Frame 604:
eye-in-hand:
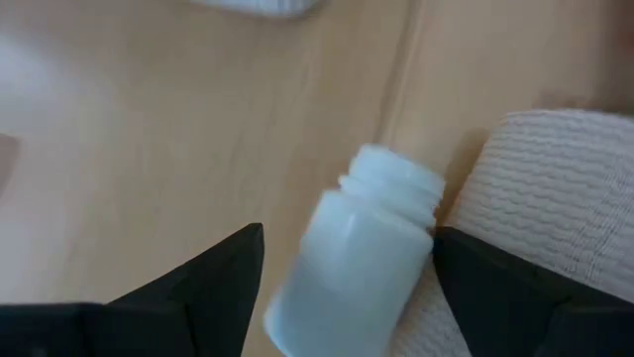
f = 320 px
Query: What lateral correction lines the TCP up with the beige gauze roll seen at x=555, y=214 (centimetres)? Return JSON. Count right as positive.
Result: {"right_cm": 5.5}
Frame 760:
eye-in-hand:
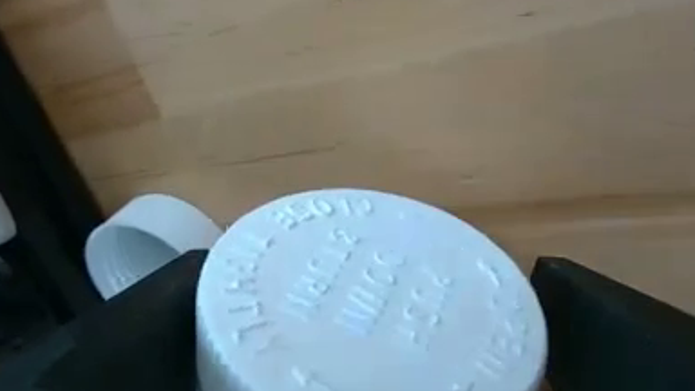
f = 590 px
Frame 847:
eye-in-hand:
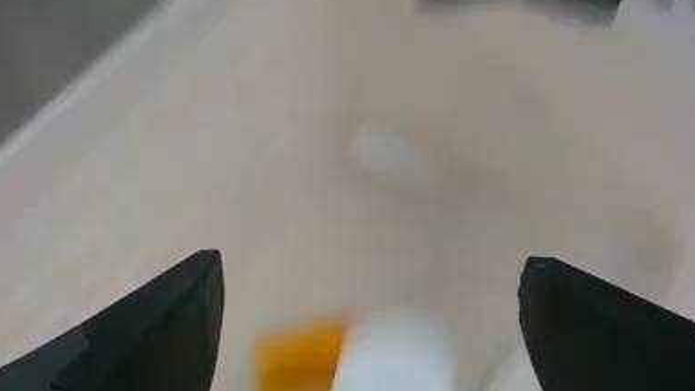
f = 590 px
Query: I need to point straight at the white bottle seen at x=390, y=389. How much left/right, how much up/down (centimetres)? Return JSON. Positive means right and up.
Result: {"right_cm": 1.9, "up_cm": -10.8}
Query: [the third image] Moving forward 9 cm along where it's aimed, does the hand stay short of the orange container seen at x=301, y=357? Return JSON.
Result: {"answer": true}
